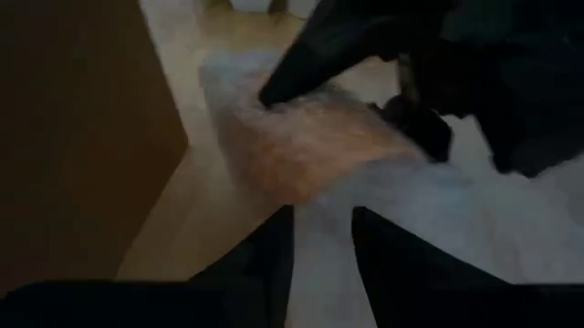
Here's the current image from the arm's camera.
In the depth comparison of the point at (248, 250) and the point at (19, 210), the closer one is the point at (248, 250).
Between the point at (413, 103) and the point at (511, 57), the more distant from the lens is the point at (413, 103).
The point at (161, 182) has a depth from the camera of twenty-four centimetres.
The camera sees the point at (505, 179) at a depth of twenty-six centimetres.
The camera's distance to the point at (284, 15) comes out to forty-four centimetres.
